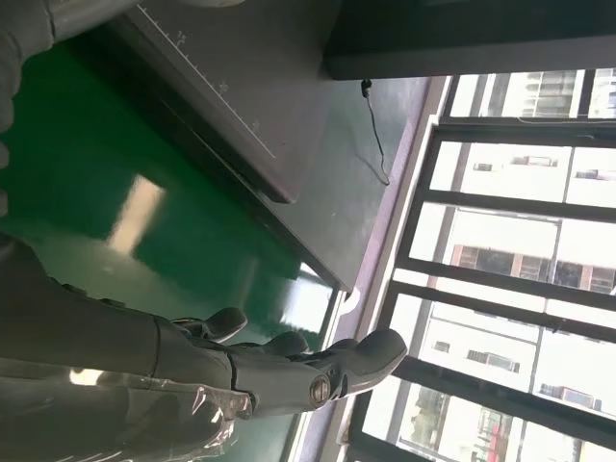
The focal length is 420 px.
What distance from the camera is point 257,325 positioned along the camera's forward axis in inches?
21.81

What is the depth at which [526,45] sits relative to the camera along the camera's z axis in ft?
1.273

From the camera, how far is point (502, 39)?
0.393 m

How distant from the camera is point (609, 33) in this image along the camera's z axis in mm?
362

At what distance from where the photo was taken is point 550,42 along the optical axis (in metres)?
0.380

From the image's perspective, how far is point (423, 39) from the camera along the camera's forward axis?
0.413 meters

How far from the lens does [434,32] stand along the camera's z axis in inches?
16.28
